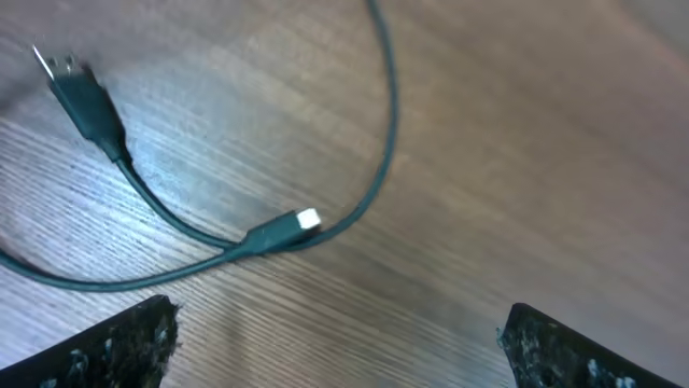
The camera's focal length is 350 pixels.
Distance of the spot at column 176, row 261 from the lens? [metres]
Around 0.150 m.
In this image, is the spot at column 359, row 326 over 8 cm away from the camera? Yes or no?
yes
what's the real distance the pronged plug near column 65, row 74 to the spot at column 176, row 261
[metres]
It comes to 0.090 m.
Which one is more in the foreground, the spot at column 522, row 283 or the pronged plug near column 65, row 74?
The pronged plug near column 65, row 74 is in front.
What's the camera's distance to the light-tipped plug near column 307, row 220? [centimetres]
15.5 cm, roughly.
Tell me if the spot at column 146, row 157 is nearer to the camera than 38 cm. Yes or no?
yes
